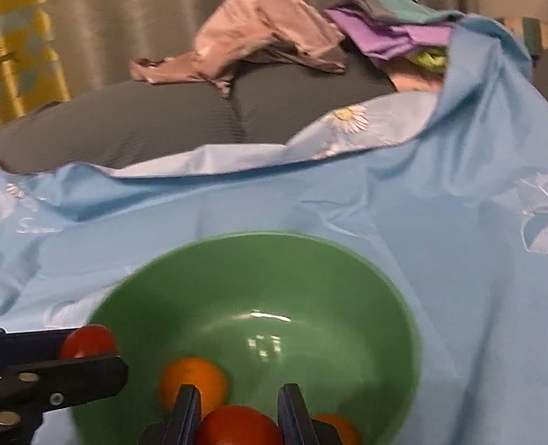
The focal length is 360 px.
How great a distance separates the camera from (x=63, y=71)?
863mm

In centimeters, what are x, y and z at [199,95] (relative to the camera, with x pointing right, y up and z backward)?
(-11.9, 22.0, -57.1)

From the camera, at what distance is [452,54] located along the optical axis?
0.461 m

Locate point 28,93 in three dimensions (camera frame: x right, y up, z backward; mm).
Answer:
(-689, 428, -817)

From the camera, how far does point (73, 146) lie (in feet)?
1.730

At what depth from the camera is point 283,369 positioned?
24.7cm

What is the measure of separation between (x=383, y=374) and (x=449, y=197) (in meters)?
0.371

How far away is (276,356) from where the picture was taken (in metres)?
0.257

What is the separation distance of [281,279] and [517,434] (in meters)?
0.223

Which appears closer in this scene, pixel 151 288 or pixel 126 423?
pixel 126 423

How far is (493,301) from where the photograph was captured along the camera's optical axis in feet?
0.934

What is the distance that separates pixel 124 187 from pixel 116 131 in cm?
10.2

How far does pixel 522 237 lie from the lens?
15.39 inches

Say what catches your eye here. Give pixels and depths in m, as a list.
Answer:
- green bowl (257, 276): 0.278 m

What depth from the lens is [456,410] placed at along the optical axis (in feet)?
0.655

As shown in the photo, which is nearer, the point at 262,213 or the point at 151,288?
the point at 151,288

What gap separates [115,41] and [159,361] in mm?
945

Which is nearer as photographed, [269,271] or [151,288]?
[151,288]
